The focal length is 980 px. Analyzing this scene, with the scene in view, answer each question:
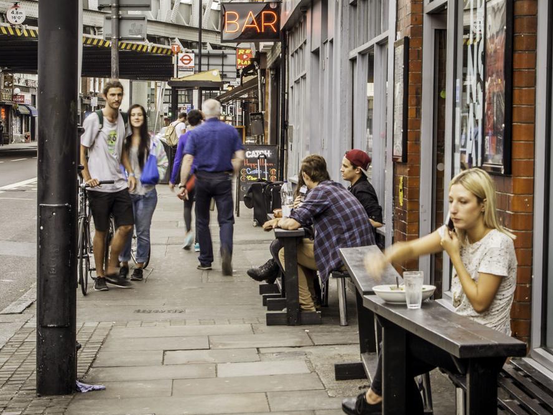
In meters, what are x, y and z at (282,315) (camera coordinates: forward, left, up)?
(8.11, -0.05, -0.89)

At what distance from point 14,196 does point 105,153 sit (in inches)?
492

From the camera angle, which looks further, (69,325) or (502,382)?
(69,325)

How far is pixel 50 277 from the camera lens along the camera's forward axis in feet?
18.8

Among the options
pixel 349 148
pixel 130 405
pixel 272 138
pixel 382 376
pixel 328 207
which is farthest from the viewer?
pixel 272 138

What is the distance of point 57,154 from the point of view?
568 cm

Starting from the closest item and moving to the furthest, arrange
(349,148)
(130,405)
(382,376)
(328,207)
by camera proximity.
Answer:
(382,376) < (130,405) < (328,207) < (349,148)

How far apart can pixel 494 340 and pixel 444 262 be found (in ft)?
12.4

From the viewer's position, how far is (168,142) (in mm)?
21426

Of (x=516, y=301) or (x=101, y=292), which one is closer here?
(x=516, y=301)

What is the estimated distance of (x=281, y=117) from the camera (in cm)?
2127

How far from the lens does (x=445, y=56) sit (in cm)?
746

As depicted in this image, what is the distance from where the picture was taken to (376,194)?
9.35 meters

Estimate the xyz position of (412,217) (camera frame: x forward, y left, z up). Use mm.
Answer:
(7649, -1066, -78)

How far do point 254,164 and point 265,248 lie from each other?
4824mm

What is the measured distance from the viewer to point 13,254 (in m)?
12.7

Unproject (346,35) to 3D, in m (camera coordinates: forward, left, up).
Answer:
(11.94, -0.86, 2.09)

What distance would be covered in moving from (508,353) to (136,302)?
654cm

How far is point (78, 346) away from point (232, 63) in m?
27.5

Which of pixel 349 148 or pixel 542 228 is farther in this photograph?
pixel 349 148

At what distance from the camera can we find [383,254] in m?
4.56

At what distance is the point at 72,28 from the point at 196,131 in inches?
204

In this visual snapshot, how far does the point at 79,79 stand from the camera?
6029mm
